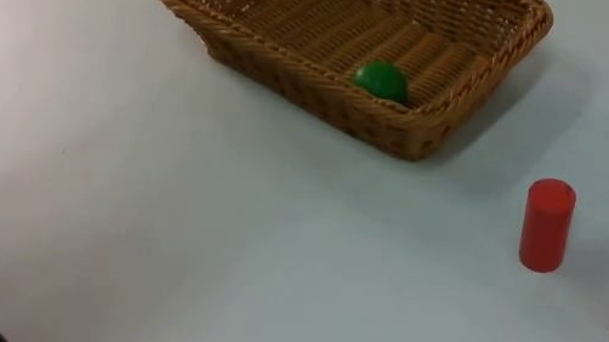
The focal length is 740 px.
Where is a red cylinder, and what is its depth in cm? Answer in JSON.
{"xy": [547, 224], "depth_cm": 45.1}
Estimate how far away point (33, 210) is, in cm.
54.0
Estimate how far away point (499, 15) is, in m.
0.603
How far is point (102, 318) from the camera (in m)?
0.474
